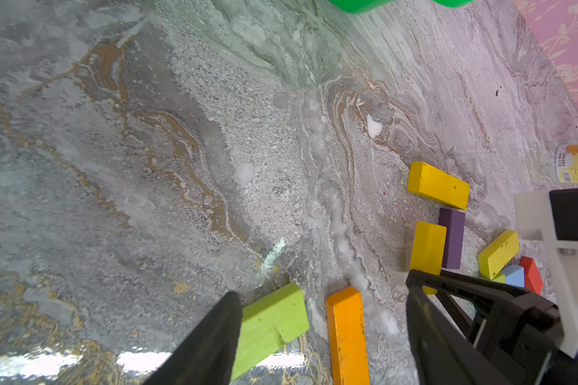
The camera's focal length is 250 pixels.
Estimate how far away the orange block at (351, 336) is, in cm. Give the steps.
Real size ≈ 3.1 cm
Edge pixels: (328, 338), (365, 335)
Size in the image = sqrt((365 - 328)^2 + (338 - 335)^2) = 37 px
Depth = focal length * real size / size in the image = 250 * 3.1 / 37 = 20.9 cm
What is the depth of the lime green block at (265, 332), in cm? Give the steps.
Real size ≈ 3.5 cm
Edge pixels: (247, 305), (277, 351)
Size in the image = sqrt((277 - 247)^2 + (351 - 305)^2) = 55 px
Depth = focal length * real size / size in the image = 250 * 3.5 / 55 = 15.9 cm
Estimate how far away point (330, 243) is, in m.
0.205
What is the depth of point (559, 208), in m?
0.156
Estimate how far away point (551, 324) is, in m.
0.154
